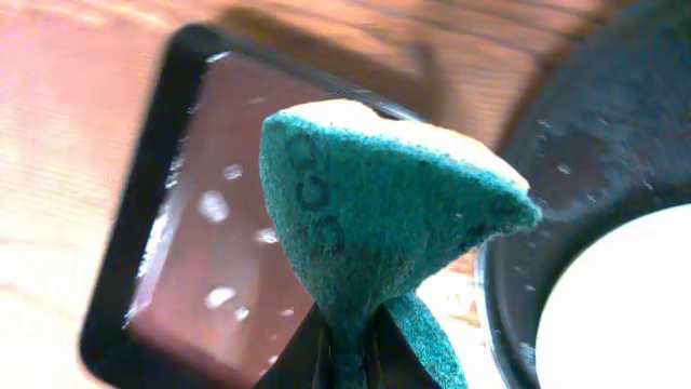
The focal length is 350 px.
Operator: How far does the camera sit from point 557,276? In cm, please. Round it.
Robot: 22
Operator: Estimate how far point 557,276 lies from point 523,160 in the physical scene. In cm, please. Round it.
Robot: 8
Operator: Find the depth of the sponge @ 378,205. In cm, please. Round it.
Robot: 8
Operator: Where along the depth axis is point 436,69, counting from the camera? In cm, please. Round it.
Robot: 22
Operator: How much further from the camera does point 8,149 appear to be than point 523,160? In cm, please. Round it.
Robot: 7
Operator: Point 408,190 vs point 234,93, which is nearer the lens?
Robot: point 408,190
